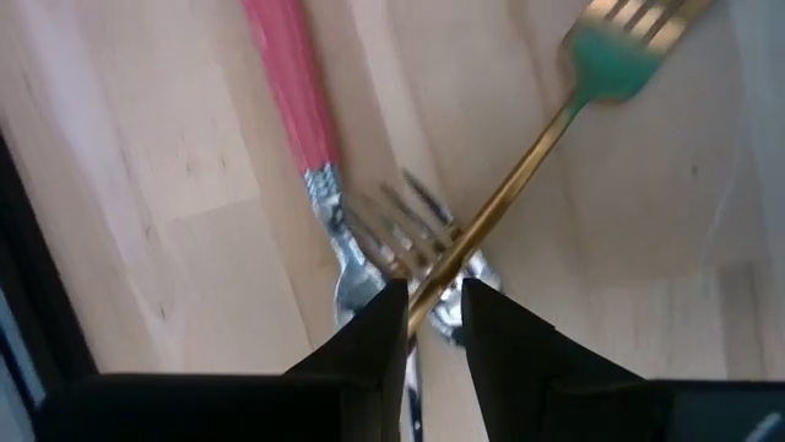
- A gripper sweeps horizontally across the image from the right edge to the left edge. Which does it pass first, the red handle at <296, 98> or the gold fork at <626, 32>?
- The gold fork
- Holding the red handle at <296, 98> still, which way must the gripper be shifted, right or left as the camera sees it, to end up at the red handle at <296, 98>?
- Left
